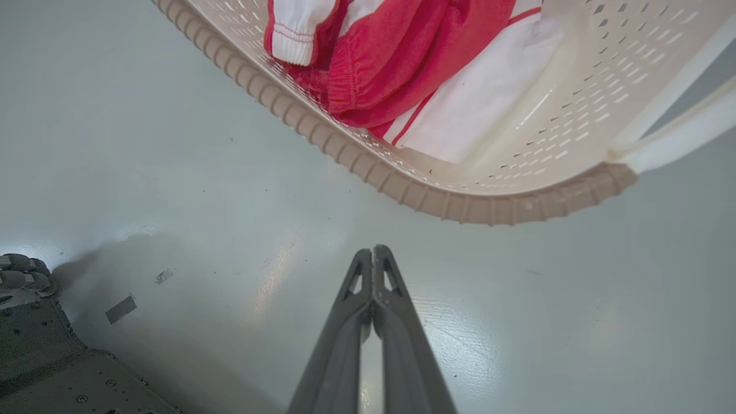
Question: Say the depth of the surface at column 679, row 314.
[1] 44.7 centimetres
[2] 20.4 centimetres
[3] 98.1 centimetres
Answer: 2

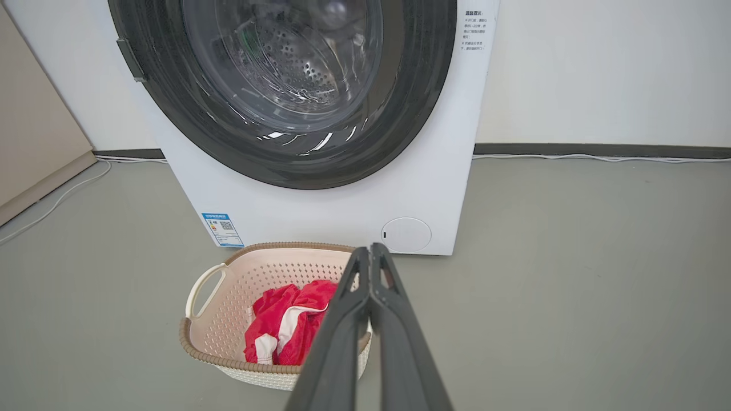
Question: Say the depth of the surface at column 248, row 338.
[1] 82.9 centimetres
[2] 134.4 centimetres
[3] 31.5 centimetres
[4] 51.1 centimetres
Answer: 4

